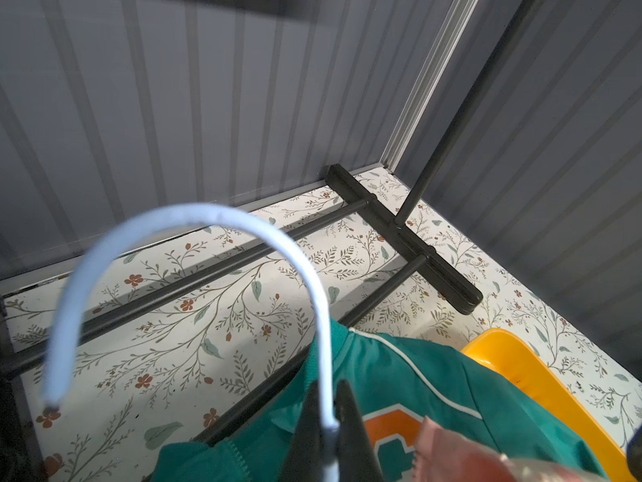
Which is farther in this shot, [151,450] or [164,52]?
[164,52]

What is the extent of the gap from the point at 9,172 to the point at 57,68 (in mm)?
113

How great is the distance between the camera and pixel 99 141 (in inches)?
12.25

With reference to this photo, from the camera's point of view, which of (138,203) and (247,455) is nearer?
(247,455)

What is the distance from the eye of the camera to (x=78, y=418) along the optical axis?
26.0cm

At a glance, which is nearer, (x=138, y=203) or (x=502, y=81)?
(x=138, y=203)

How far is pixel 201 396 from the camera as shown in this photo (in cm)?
29.7

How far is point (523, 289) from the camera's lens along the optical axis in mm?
563

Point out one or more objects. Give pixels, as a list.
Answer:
- pale hanger [192, 213]

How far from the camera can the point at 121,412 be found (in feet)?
0.890

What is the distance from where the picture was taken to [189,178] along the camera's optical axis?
1.366 feet

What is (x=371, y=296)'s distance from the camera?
1.329ft

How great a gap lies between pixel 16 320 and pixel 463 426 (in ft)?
1.479

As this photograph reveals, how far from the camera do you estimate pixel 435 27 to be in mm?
556

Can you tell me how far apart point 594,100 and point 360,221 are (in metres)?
0.450

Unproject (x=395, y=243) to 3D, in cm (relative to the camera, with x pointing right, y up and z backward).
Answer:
(14.8, -0.5, -53.5)

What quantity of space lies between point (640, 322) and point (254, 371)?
28.38 inches

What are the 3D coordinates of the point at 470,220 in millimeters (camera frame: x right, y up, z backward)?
(379, 48, -674)
